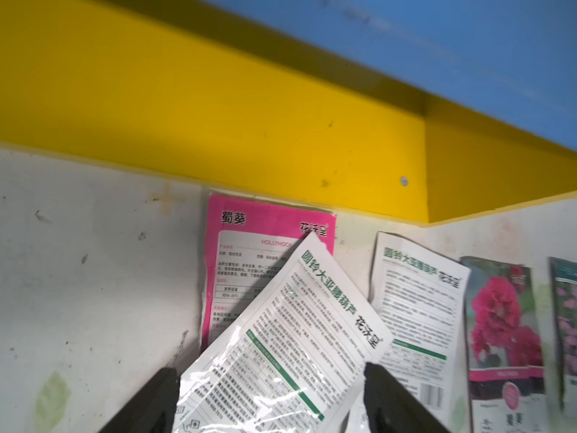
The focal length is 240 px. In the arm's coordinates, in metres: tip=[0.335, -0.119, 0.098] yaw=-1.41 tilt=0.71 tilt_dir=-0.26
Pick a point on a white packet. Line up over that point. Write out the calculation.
White packet: at (276, 377)
Where the gripper would land: (230, 327)
Offset right in the picture ≈ 0.036 m
Offset up in the picture ≈ -0.036 m
Picture right, in the arm's axes = (cos(yaw), sin(yaw)) = (cos(-1.41), sin(-1.41)) = (0.160, -0.987)
Picture up, in the arm's axes = (-sin(yaw), cos(yaw)) = (0.987, 0.160)
Move = offset right · picture right + offset up · picture up = 0.036 · (0.160, -0.987) + (-0.036) · (0.987, 0.160) = (-0.030, -0.041) m
Goal = tip + move = (0.335, -0.119) + (-0.030, -0.041) = (0.305, -0.160) m
Distance to move = √((-0.030)² + (-0.041)²) = 0.051 m
Lined up before the move (within 0.02 m)? 0.051 ≥ 0.02, so no
